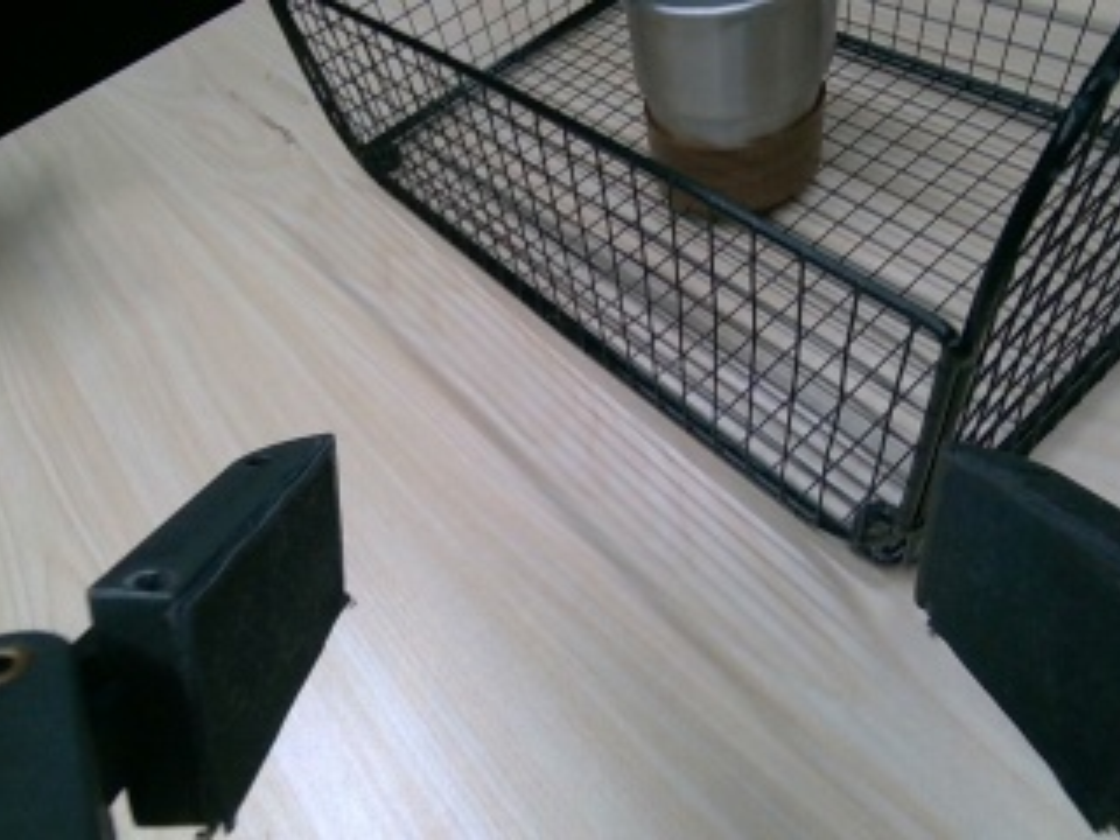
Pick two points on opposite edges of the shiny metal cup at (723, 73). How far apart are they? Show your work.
Physical span ≈ 6.4 cm
Edge pixels: (638, 73), (824, 73)
Apparent span = 824 − 638 = 186 px
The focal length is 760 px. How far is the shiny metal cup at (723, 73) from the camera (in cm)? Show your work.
Depth = focal length × physical span / apparent span = 760 × 6.4 / 186 = 26.2 cm
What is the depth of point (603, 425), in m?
0.267
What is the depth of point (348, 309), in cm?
33.0
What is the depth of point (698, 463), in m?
0.250
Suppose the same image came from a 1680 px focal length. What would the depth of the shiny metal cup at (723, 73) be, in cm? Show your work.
Depth = focal length × physical span / apparent span = 1680 × 6.4 / 186 = 57.8 cm
